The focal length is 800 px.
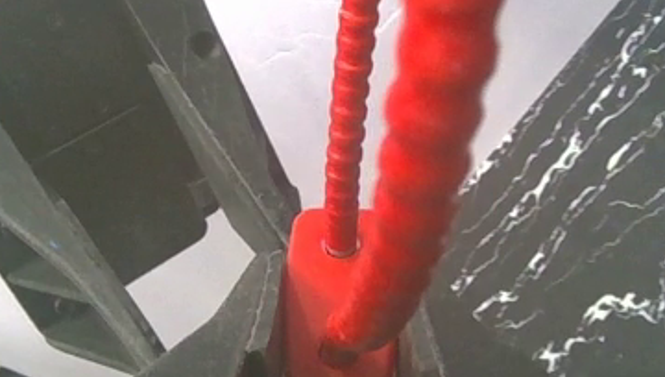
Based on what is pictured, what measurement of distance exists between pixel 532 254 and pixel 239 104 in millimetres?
458

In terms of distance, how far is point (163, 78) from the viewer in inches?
8.62

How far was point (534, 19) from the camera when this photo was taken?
0.757 m

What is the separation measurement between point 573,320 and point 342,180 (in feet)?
1.550

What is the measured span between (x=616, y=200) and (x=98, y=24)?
444 mm

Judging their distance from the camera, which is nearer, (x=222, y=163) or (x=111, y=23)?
(x=222, y=163)

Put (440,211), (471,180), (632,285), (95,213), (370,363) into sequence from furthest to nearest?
1. (471,180)
2. (632,285)
3. (95,213)
4. (370,363)
5. (440,211)

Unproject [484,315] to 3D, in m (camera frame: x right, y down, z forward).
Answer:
(0.123, 0.101, 0.644)

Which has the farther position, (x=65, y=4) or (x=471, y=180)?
(x=471, y=180)

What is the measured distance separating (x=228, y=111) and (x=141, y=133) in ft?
0.141

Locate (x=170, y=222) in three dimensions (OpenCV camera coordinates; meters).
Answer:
(-0.051, 0.011, 0.258)

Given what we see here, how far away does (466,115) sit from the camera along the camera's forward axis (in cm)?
6.3

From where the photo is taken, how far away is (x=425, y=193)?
6.9cm

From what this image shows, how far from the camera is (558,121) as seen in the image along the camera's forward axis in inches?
27.05

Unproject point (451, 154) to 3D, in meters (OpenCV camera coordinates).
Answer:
(0.010, -0.003, 0.066)

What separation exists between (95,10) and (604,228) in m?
0.440

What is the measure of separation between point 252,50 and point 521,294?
32.9cm

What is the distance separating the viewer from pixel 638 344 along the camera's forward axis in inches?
19.49

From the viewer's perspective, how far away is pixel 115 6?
0.744ft

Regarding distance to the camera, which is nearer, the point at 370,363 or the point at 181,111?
the point at 370,363

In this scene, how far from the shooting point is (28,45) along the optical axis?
22.3 cm

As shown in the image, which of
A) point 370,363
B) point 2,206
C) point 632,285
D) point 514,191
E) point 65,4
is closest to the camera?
point 370,363

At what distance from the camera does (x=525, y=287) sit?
0.615 meters
